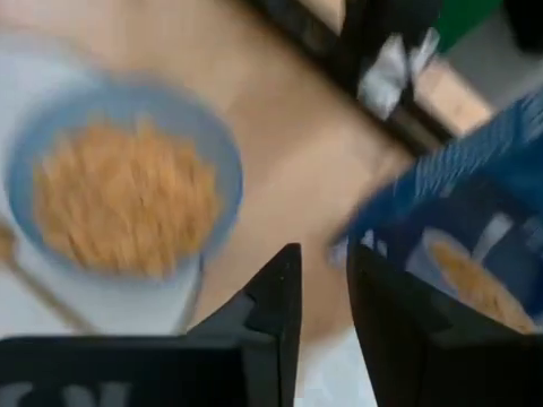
distance camera the surface at (260, 166)
Reply in plain English. About 0.388 m.
Estimate the distance that separates the surface at (27, 66) and the surface at (135, 239). Reply in plain English. Around 0.214 m, point to point.
Checking: how far is the surface at (135, 239) from my camera right now? Reply in plain English. Approximately 0.267 m.
I want to know how far the surface at (27, 66) is from the camera. Reply in plain English. It's 0.345 m away.
Need depth of the surface at (266, 258) from the camera. Reply in plain English. It's about 0.360 m away.
camera to the surface at (313, 222) distance pls
Reply in plain English. Roughly 0.389 m.
